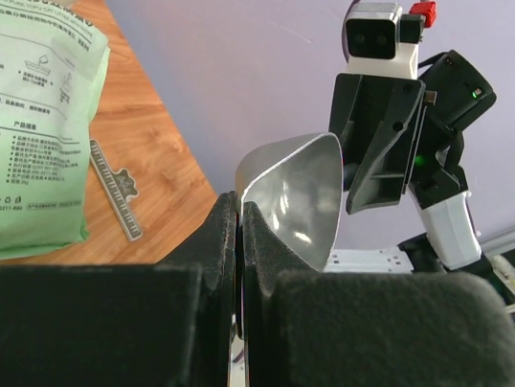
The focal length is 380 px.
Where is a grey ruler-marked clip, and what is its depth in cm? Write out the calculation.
Pixel: (119, 185)
Opposite edges: (106, 193), (134, 180)
Size in the image = √((134 - 106)² + (193 - 180)²) = 31 px
True size ≈ 4.4 cm
Depth = focal length × true size / size in the image = 380 × 4.4 / 31 = 53.9 cm
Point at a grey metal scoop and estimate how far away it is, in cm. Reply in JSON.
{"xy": [291, 176], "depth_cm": 22.1}
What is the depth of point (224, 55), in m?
0.82
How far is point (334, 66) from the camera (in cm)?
77.3
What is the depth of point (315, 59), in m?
0.78
